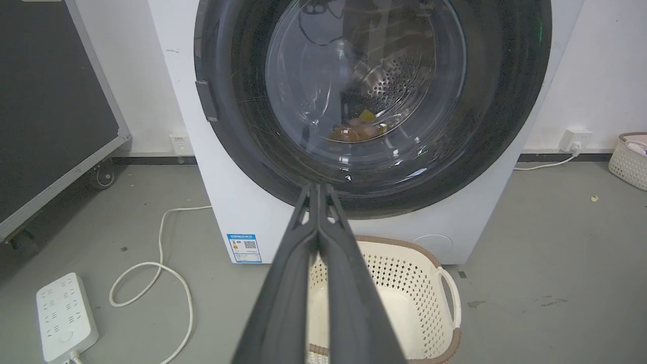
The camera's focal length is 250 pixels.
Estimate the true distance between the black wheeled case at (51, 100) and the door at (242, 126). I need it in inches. Estimated: 31.9 inches.
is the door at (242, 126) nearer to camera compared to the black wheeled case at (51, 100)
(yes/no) Yes.
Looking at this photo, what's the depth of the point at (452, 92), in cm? It's about 40.1 centimeters away.
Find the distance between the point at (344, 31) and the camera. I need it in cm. The depth is 36.7 centimeters.
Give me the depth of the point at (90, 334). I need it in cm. Its depth is about 51.3 centimeters.
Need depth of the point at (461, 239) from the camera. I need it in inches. I'd say 22.6 inches.
